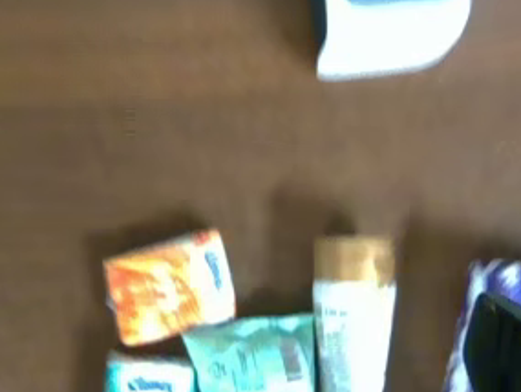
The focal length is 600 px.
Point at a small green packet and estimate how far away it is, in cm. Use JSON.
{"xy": [251, 354], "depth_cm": 34.8}
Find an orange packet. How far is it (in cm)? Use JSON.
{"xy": [169, 281], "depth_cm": 36.5}
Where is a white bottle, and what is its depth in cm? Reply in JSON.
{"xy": [351, 257], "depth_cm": 35.1}
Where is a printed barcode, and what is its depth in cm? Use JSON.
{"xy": [291, 358], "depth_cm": 34.9}
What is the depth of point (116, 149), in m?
0.408
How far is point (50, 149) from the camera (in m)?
0.407
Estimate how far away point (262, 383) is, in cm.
33.8
